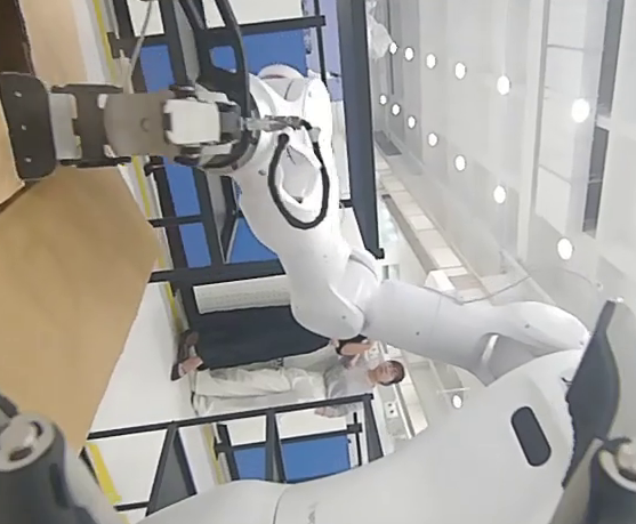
Q: am i right that the point at (190, 134) is further from camera than the point at (114, 403)
A: Yes
B: No
A: B
Q: Estimate how far from the lens the point at (163, 403) is.
A: 1.97 meters
B: 3.06 meters
A: B
Q: Tell me which of the point at (104, 272) and the point at (183, 462) sits nearer to the lens.
A: the point at (104, 272)
B: the point at (183, 462)
A: A
Q: Need to know the nearer one: the point at (609, 170) or the point at (133, 372).
A: the point at (133, 372)
B: the point at (609, 170)
A: A
